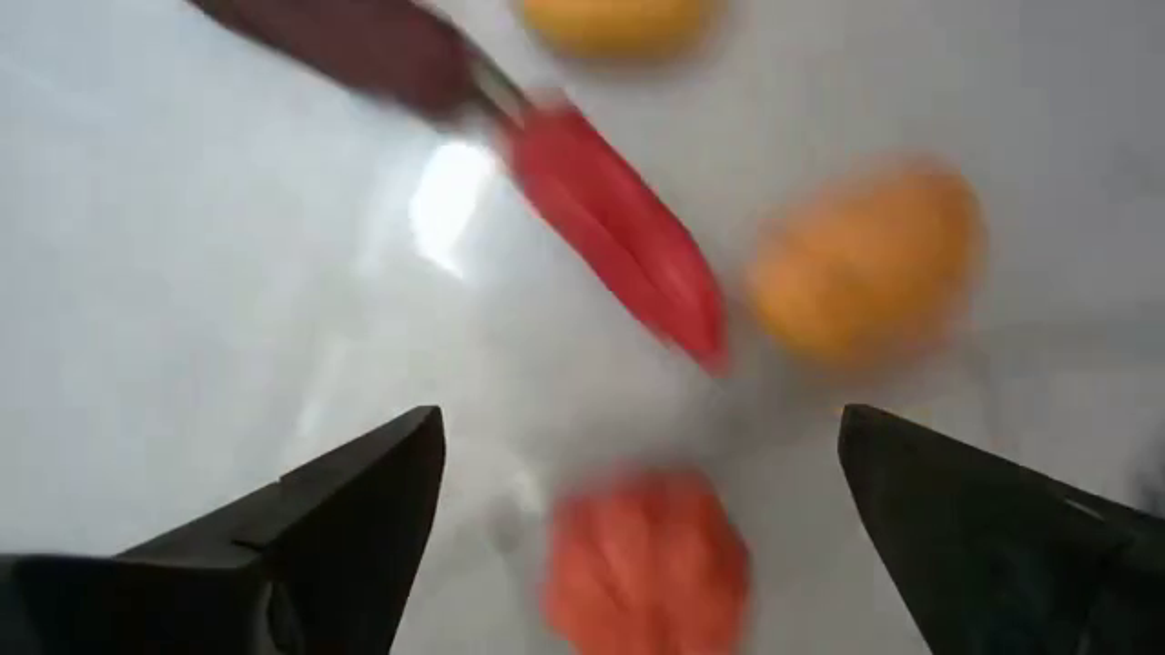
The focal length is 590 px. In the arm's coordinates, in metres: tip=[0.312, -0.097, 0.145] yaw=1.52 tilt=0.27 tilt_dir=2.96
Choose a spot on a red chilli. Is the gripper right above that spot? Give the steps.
Red chilli: pixel (610, 230)
Going straight down, the gripper lands at: (599, 346)
Gap right in the picture ≈ 0.003 m
Gap up in the picture ≈ 0.049 m
Picture right, in the arm's axes = (cos(yaw), sin(yaw)) = (cos(1.52), sin(1.52)) = (0.051, 0.999)
Picture up, in the arm's axes = (-sin(yaw), cos(yaw)) = (-0.999, 0.051)
Move = gap right · picture right + gap up · picture up = 0.003 · (0.051, 0.999) + 0.049 · (-0.999, 0.051) = (-0.049, 0.005) m
Goal = tip + move = (0.312, -0.097) + (-0.049, 0.005) = (0.263, -0.092) m
Distance to move = √((-0.049)² + 0.005²) = 0.049 m
Lined up (within 0.02 m)? 0.049 ≥ 0.02, so no
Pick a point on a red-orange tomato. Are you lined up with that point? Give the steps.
Red-orange tomato: pixel (648, 564)
Going straight down, the gripper lands at: (599, 346)
Gap right in the picture ≈ 0.015 m
Gap up in the picture ≈ -0.076 m
Picture right, in the arm's axes = (cos(yaw), sin(yaw)) = (cos(1.52), sin(1.52)) = (0.051, 0.999)
Picture up, in the arm's axes = (-sin(yaw), cos(yaw)) = (-0.999, 0.051)
Move = gap right · picture right + gap up · picture up = 0.015 · (0.051, 0.999) + (-0.076) · (-0.999, 0.051) = (0.077, 0.011) m
Goal = tip + move = (0.312, -0.097) + (0.077, 0.011) = (0.389, -0.086) m
Distance to move = √(0.077² + 0.011²) = 0.078 m
Lined up (within 0.02 m)? 0.078 ≥ 0.02, so no
